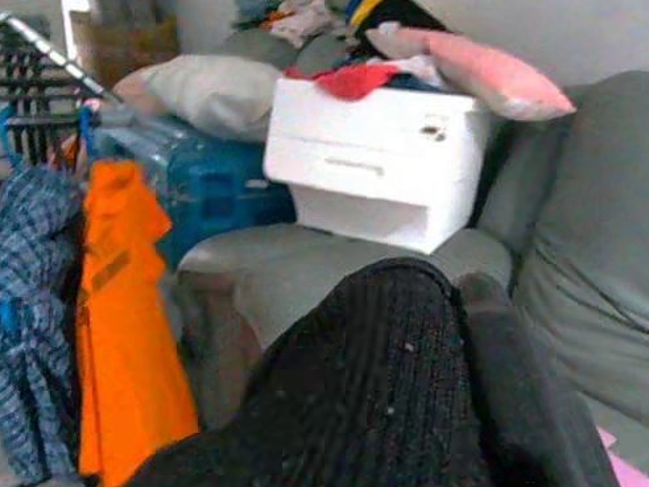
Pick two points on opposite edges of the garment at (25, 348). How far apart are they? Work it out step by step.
True size ≈ 35.9 cm
Endpoints: (24, 482), (27, 165)
Apparent size = √((27 - 24)² + (482 - 165)²) = 317 px
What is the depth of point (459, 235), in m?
1.065
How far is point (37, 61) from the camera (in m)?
1.042
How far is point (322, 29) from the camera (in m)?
1.522
